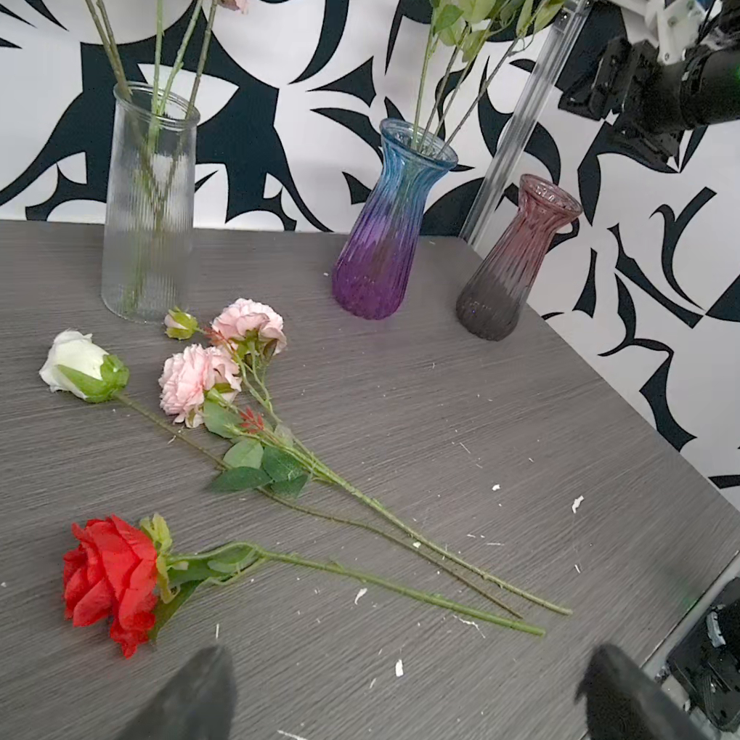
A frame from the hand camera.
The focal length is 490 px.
Q1. From the camera's view, which side of the white rose @ (x=83, y=370) faces away from the green leaf @ (x=224, y=422), left or right, so a sideways reach there won't hit the green leaf @ (x=224, y=422)?
(A) right
(B) left
A1. B

Q2. If the image were mistakenly rotated 180 degrees, which side of centre would the green leaf @ (x=224, y=422) land on, left or right?
(A) left
(B) right
A2. B

